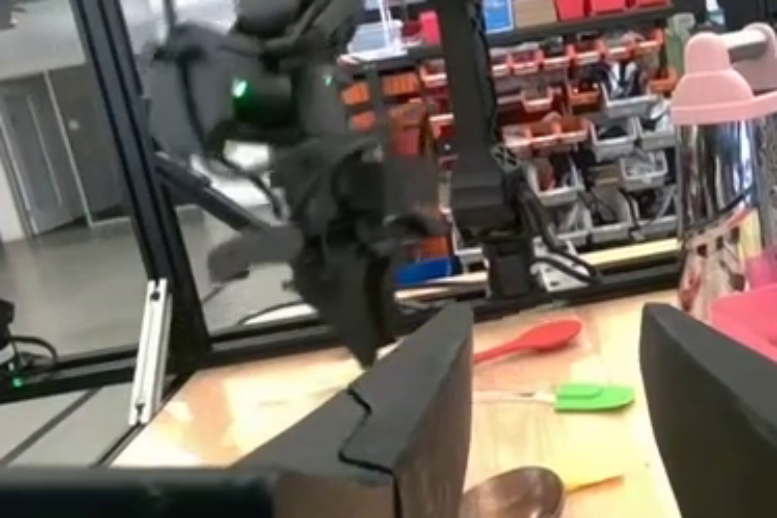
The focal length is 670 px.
In the wrist camera's image, what's the vertical gap between the brown wooden spoon seen at [512, 506] and the gripper's pointing direction?
(1) down 228 millimeters (2) up 228 millimeters
-> 1
Forward gap along the tool axis between gripper tips and the brown wooden spoon seen at [512, 506]?
(1) 421 millimeters (2) 197 millimeters
-> 2
